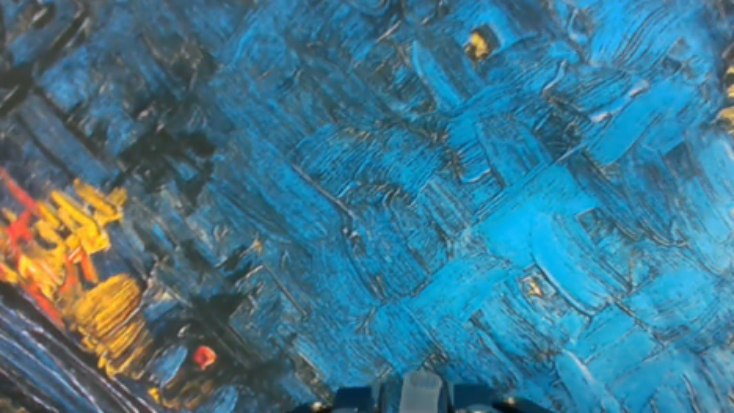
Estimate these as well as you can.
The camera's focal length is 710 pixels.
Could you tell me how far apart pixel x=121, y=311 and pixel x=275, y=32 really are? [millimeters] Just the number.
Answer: 117
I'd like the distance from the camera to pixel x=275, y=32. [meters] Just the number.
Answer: 0.247
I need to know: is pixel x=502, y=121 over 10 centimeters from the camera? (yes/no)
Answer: yes
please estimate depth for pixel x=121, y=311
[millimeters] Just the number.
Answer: 271
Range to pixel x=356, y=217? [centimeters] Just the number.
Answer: 25.7
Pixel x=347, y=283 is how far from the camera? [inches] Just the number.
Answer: 10.3
